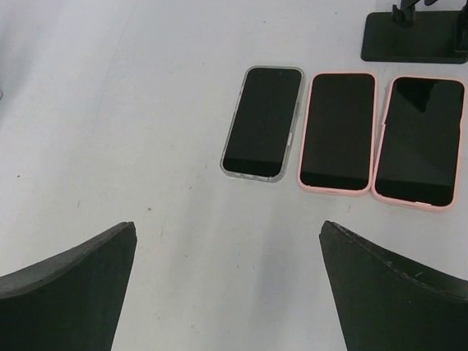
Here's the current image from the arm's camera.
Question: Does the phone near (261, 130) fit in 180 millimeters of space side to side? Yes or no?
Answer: yes

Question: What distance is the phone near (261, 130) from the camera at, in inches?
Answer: Estimated at 14.9 inches.

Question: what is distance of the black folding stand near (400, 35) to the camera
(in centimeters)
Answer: Depth: 38.0 centimeters.

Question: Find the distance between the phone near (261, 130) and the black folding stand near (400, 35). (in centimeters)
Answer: About 20.2 centimeters.

